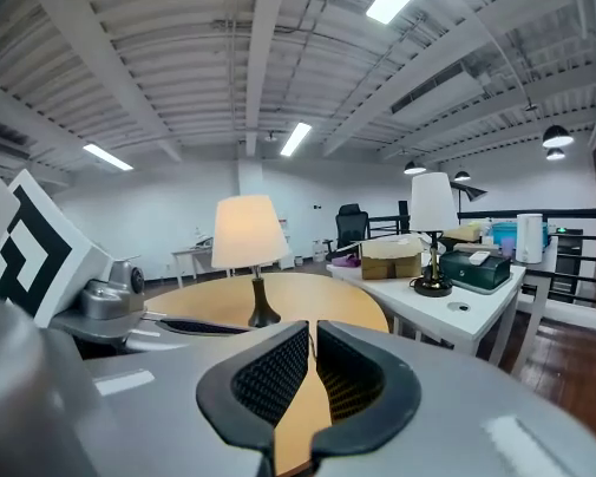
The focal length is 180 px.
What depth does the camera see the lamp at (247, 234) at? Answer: ~0.4 metres
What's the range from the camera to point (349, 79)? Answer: ~1.9 metres
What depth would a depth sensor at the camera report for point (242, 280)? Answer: ~1.0 metres
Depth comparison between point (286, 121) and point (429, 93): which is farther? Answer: point (286, 121)
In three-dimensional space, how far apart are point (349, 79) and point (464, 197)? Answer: ~4.8 metres
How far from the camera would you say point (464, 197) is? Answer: ~3.9 metres
